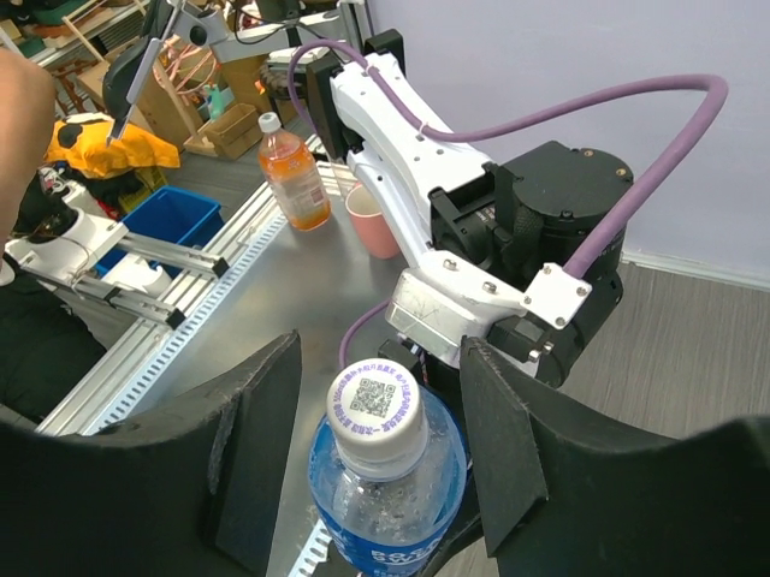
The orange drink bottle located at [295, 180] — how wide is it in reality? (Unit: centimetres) Somewhere near 8.2 cm.
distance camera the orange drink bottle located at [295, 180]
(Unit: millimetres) That's 760 mm.
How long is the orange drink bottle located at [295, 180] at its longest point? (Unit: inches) Approximately 8.1 in.
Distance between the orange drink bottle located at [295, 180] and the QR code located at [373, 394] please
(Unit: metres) I get 0.669 m.
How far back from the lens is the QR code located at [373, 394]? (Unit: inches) That's 5.4 in.
